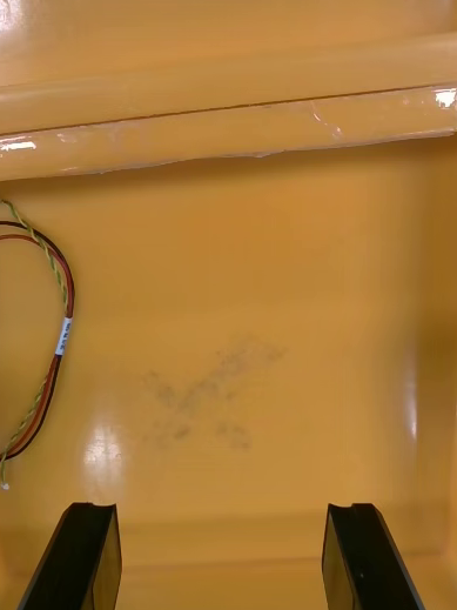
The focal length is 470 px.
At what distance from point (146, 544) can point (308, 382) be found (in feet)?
0.53

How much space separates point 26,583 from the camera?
319 millimetres

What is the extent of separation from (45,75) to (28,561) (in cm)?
30.7

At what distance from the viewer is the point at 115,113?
6.05 inches

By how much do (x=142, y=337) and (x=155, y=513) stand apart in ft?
0.41

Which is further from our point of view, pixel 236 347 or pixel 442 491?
pixel 442 491

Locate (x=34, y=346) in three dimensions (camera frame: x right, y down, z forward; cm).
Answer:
(-10.9, 2.3, 25.9)

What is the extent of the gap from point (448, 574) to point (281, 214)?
24.9 centimetres

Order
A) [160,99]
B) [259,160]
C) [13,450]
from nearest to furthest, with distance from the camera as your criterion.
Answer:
1. [160,99]
2. [259,160]
3. [13,450]

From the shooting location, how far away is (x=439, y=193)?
0.739 feet

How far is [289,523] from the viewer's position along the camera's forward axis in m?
0.30

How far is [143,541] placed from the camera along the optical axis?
0.31m

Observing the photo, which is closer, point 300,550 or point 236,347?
point 236,347

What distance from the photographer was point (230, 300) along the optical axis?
247 millimetres

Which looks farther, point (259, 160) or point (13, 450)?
point (13, 450)

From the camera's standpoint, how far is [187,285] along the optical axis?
24.4 centimetres

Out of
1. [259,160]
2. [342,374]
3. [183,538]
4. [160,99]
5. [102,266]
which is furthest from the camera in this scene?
[183,538]

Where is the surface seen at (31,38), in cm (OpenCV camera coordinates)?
(-8.8, -12.0, 20.1)

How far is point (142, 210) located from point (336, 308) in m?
0.11

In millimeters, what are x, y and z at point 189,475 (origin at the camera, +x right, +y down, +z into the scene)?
(-24, 106, 290)

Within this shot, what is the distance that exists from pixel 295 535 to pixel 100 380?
164 mm

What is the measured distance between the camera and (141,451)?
0.931ft

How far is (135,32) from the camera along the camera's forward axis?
20.0cm
